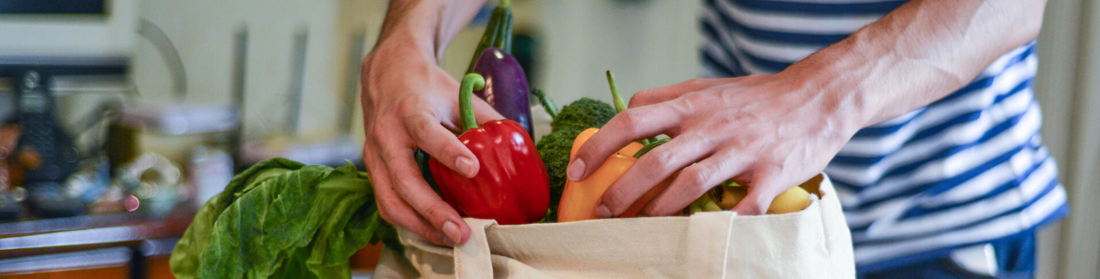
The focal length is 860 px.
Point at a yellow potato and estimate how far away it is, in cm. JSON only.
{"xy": [776, 205], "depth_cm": 50.2}
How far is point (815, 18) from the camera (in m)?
0.79
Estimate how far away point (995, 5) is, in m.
0.60
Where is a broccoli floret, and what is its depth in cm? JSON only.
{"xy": [564, 142], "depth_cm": 59.3}
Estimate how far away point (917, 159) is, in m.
0.77
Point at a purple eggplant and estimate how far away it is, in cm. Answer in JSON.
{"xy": [505, 86], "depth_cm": 65.6}
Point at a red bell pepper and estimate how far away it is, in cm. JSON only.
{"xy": [497, 171], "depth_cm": 54.0}
